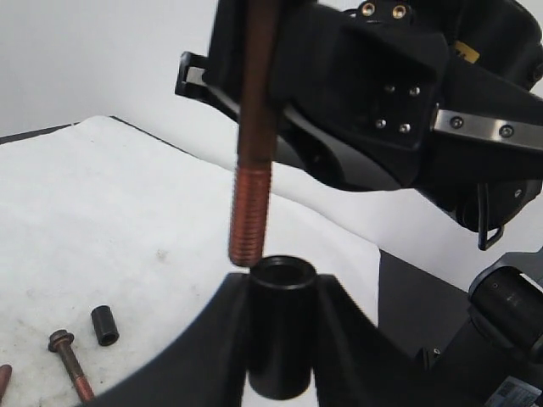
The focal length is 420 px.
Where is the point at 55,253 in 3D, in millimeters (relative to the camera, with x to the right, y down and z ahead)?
(-232, 74, 454)

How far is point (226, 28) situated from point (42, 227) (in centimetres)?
47.4

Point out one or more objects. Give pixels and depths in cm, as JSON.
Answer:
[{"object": "copper bolt", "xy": [252, 170], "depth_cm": 9.7}, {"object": "black sleeve", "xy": [279, 340], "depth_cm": 10.1}]

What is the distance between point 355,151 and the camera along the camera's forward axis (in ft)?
0.404

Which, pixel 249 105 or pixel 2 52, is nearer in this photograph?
pixel 249 105

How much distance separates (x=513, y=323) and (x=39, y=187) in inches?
22.64

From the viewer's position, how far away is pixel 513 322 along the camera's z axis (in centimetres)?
41.9

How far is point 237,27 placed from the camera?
3.56 inches

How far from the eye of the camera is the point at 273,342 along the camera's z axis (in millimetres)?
101

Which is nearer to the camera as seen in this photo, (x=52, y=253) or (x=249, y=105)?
(x=249, y=105)

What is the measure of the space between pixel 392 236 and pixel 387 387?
733mm

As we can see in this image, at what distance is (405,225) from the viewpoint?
754 millimetres

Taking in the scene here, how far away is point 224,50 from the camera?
9.2 centimetres

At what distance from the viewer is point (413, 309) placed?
0.627 m

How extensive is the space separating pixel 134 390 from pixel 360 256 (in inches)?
26.60

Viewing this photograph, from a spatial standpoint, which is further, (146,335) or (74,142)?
(74,142)

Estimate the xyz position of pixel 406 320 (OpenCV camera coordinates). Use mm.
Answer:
(189, 190, 592)

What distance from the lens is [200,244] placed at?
56.9cm
